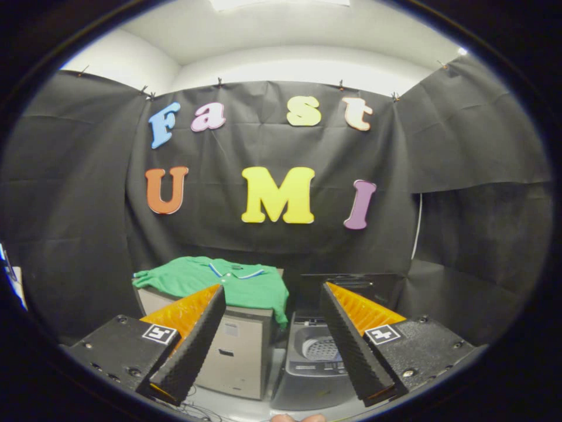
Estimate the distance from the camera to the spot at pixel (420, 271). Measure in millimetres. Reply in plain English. The range from the camera to the spot at pixel (420, 271) is 741 mm.
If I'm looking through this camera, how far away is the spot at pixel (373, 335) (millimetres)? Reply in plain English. In this image, the depth of the spot at pixel (373, 335) is roughly 60 mm.
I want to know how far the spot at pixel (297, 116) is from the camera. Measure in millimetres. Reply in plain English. The camera is separated from the spot at pixel (297, 116) by 921 mm.
